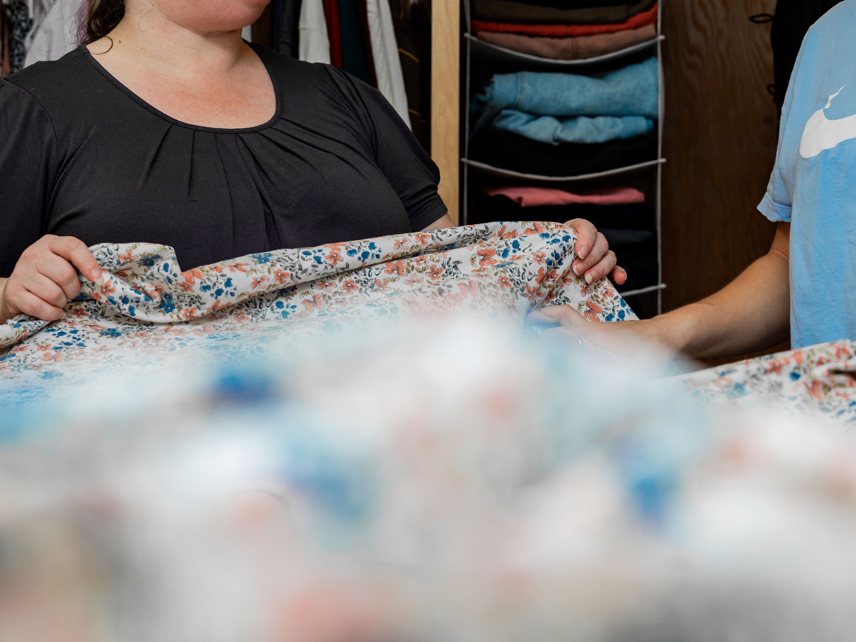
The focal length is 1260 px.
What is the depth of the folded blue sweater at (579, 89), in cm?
220.7
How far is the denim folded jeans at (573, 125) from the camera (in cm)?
220.5
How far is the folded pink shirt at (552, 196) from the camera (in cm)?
218.2
